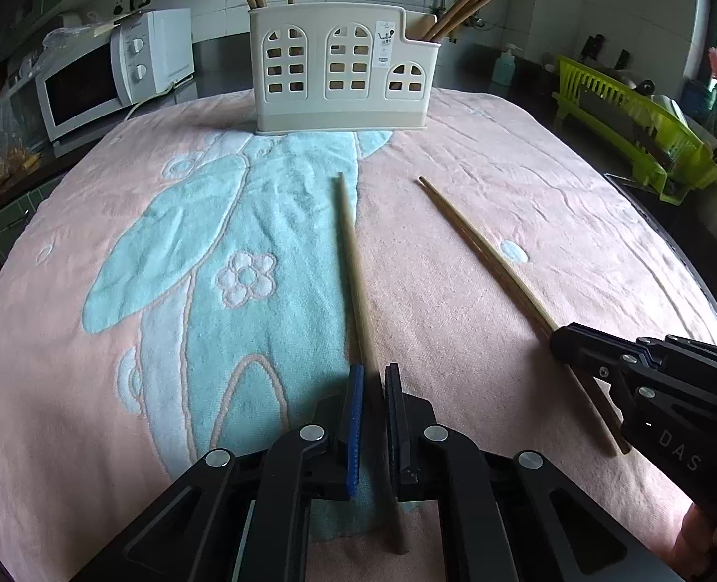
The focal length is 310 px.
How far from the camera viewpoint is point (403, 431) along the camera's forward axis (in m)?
0.07

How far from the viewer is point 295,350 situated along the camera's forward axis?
139mm

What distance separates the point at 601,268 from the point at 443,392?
17.8 cm

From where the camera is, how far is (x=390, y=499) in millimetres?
99

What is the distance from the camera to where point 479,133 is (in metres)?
0.33

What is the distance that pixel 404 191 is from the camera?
8.84 inches

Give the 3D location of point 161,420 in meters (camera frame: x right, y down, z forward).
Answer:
(-0.091, 0.058, 0.110)

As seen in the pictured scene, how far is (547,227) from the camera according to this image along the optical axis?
0.692 feet

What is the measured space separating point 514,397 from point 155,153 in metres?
0.40

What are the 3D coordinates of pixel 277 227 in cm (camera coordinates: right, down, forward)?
(-5.2, -4.1, 19.1)

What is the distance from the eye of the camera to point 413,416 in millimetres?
84

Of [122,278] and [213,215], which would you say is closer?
[122,278]

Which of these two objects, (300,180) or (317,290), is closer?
(317,290)

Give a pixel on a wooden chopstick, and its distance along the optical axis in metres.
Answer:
(355, 272), 0.168 metres

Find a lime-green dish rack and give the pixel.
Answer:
[638,118]

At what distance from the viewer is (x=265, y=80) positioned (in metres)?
0.25

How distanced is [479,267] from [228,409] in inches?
6.24

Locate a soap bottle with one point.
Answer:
(503,65)

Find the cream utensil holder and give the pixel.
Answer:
(344,73)

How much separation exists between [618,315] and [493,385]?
125 millimetres

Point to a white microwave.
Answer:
(114,78)

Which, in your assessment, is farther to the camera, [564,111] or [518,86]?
[518,86]
